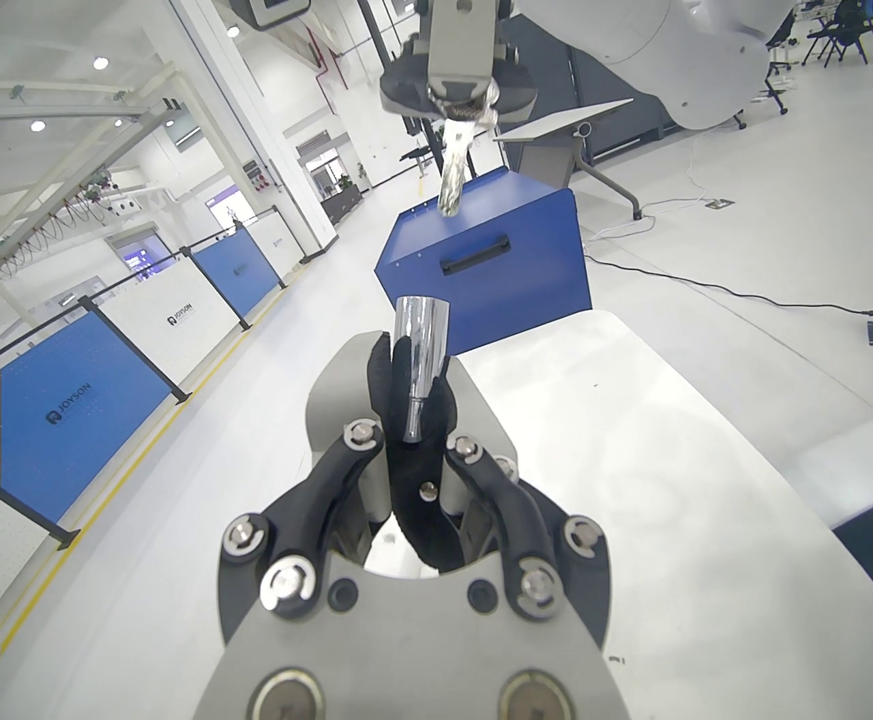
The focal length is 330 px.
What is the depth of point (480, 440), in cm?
9.3
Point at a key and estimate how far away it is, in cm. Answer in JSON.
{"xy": [452, 167], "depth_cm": 11.1}
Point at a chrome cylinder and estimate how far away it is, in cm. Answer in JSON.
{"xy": [420, 354], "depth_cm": 10.8}
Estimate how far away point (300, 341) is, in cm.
302.3
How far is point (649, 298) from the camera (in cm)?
152.0
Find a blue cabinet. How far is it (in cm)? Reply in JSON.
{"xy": [492, 271], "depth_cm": 66.7}
